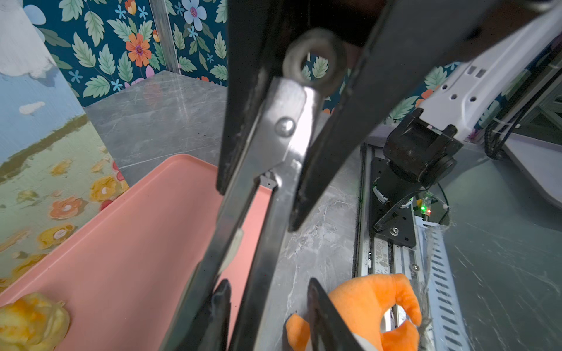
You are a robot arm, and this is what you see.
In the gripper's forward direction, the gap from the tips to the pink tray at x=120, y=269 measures 4.9 inches.
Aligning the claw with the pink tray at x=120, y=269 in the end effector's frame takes 7.8 inches to the left and 5.3 inches down.
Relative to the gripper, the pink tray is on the left.
